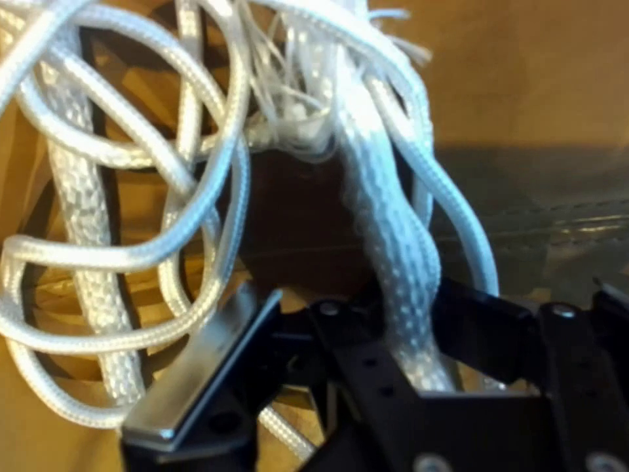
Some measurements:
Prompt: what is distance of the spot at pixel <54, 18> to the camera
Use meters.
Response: Approximately 0.125 meters.

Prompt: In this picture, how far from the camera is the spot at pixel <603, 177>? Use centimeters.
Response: Approximately 14.5 centimeters.

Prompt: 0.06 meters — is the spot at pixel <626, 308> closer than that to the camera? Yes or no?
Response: No.

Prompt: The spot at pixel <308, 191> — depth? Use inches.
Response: Approximately 6.0 inches.

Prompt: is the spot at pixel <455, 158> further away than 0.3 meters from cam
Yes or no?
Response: No.

